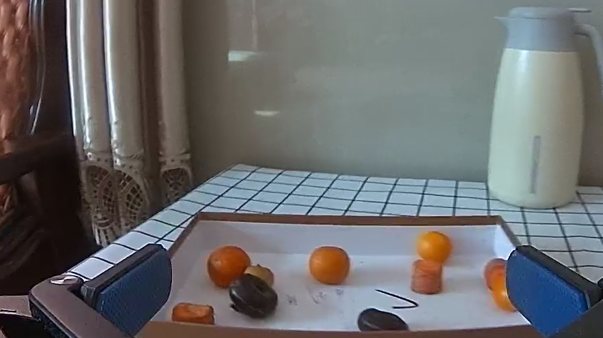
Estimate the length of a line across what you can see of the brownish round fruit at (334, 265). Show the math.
Real span ≈ 3.9 cm
Endpoints: (308, 265), (349, 265)
Apparent span = 349 − 308 = 41 px
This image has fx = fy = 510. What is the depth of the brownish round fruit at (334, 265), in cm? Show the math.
Depth = focal length × real span / apparent span = 510 × 3.9 / 41 = 48.5 cm
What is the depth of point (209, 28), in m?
0.877
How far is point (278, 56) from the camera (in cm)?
85.4
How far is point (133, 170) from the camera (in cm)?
79.7
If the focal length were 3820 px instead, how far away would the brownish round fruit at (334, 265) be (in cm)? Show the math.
Depth = focal length × real span / apparent span = 3820 × 3.9 / 41 = 363.4 cm
